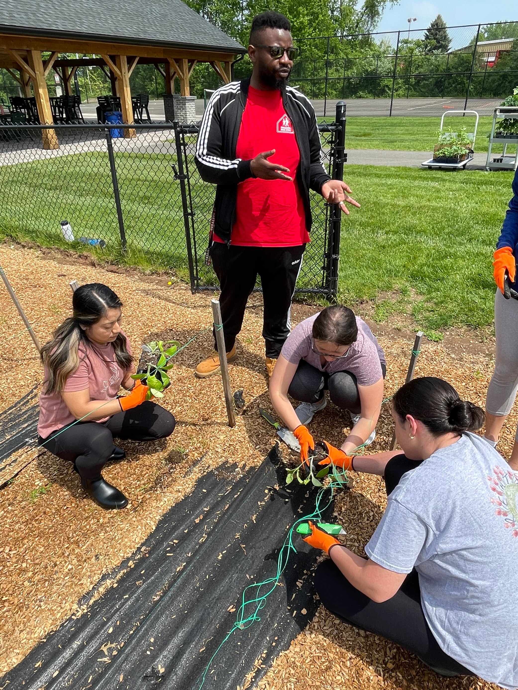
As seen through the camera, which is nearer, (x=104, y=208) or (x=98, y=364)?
(x=98, y=364)

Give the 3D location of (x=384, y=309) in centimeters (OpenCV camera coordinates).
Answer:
(106, -30, 403)

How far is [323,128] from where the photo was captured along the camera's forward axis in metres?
3.51

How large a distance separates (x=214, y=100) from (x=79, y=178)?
7369 millimetres

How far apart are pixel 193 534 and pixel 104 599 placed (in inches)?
16.8

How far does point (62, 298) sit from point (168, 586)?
3.16m

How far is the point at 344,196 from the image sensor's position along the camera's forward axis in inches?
103

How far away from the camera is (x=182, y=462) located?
2.51m

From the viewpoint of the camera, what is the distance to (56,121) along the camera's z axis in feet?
49.7

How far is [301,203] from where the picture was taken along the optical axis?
2.76m

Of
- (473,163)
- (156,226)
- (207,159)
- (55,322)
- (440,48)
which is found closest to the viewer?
(207,159)

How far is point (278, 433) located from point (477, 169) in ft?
26.8

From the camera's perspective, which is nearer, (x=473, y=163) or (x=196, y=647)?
(x=196, y=647)

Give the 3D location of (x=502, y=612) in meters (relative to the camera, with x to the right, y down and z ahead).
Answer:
(0.69, 0.75, 1.34)

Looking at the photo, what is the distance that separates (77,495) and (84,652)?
2.55ft

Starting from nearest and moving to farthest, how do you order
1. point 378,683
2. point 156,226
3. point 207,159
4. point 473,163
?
1. point 378,683
2. point 207,159
3. point 156,226
4. point 473,163

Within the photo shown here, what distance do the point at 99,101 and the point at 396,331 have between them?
50.2 feet

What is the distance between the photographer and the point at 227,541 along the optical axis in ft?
6.78

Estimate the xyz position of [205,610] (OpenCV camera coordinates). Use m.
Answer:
(-0.20, 1.02, 1.81)

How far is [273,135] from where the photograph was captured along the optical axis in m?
2.54

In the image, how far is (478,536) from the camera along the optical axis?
4.31ft

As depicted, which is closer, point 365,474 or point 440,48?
point 365,474

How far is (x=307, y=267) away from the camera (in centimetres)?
490
